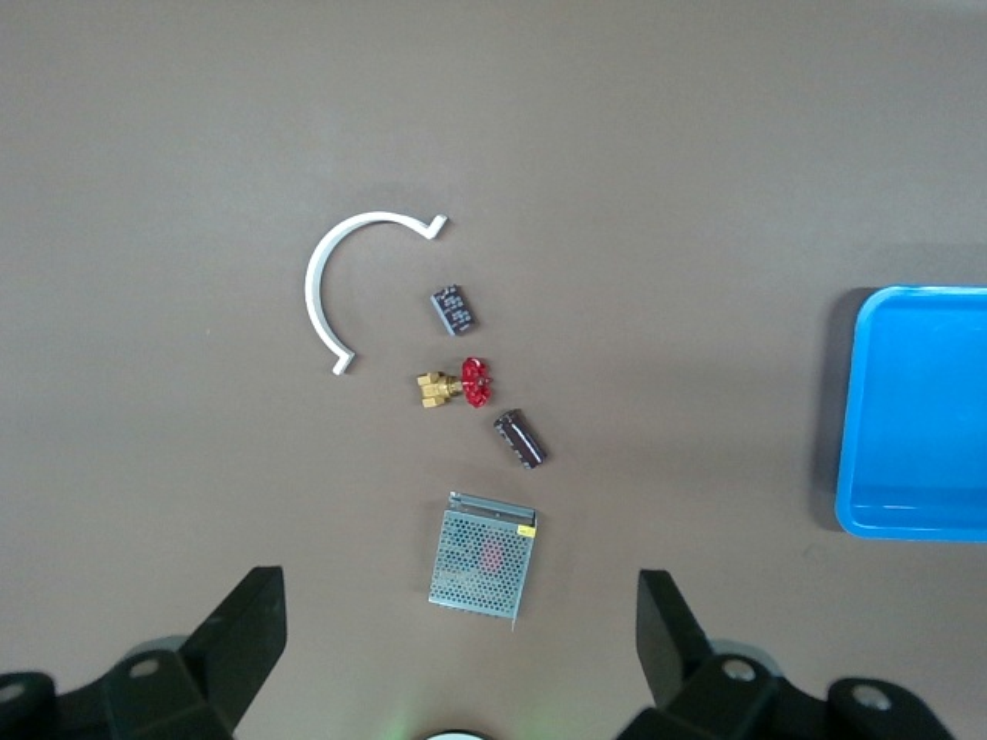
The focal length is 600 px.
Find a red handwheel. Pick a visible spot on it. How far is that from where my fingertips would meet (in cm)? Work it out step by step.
Where the fingertips would meet: at (460, 602), depth ≈ 16.4 cm
Red handwheel: at (478, 378), depth ≈ 61.4 cm
Forward = object depth − fingertip depth = 61.4 − 16.4 = 45.0 cm
Right of the fingertips ≈ -1.0 cm
Down from the fingertips ≈ -6.0 cm
Distance = √(forward² + right² + down²) = √(45.0² + (-1.0)² + (-6.0)²) = 45.4 cm
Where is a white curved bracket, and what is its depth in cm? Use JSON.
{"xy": [378, 216], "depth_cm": 61.1}
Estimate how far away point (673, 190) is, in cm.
60.8
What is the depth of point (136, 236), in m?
0.642
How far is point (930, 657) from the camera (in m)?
0.672
